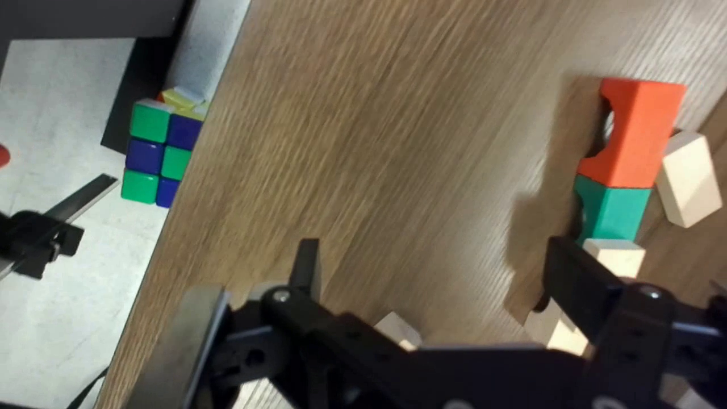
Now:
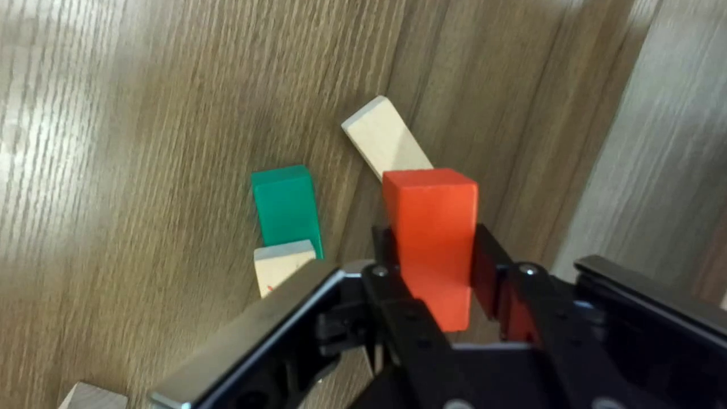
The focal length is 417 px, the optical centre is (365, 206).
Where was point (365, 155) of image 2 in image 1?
[673, 182]
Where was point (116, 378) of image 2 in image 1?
[417, 314]
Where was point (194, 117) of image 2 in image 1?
[554, 126]
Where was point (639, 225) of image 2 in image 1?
out of view
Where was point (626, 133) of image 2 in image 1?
out of view
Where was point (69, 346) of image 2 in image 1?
[397, 284]
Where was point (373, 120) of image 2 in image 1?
[692, 155]
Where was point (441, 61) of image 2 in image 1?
out of view
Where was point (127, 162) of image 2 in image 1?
[495, 152]
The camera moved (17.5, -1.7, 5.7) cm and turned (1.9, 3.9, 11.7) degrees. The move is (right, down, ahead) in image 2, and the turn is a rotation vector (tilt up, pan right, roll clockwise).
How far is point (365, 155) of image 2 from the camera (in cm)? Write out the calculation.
Same point in image 1: (673, 182)
Lens distortion: small
With the camera's turn undone = (673, 182) rotated by (-1.9, -3.9, -11.7) degrees = (621, 140)
Disparity in x = 621 - 365 = 256 px
Pixels from centre = 621 - 365 = 256 px
Depth = (focal length * move right - pixels from centre * move ahead) / disparity = (417 * 17.5 - 256 * 5.7) / 256 = (7297.5 - 1459.2) / 256 = 5838.3 / 256 = 22.8 cm
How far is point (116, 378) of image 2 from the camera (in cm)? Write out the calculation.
Same point in image 1: (417, 314)
Lens distortion: small
With the camera's turn undone = (417, 314) rotated by (-1.9, -3.9, -11.7) degrees = (411, 318)
Disparity in x = 411 - 116 = 295 px
Pixels from centre = 411 - 365 = 46 px
Depth = (focal length * move right - pixels from centre * move ahead) / disparity = (417 * 17.5 - 46 * 5.7) / 295 = (7297.5 - 262.2) / 295 = 7035.3 / 295 = 23.8 cm
